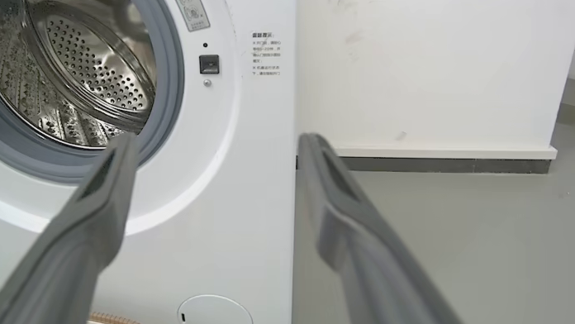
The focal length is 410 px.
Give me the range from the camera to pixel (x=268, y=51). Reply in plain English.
The camera is separated from pixel (x=268, y=51) by 0.422 m.
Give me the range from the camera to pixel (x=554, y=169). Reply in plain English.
The camera is separated from pixel (x=554, y=169) by 1.215 m.
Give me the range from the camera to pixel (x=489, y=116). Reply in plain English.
The camera is separated from pixel (x=489, y=116) by 1.112 m.
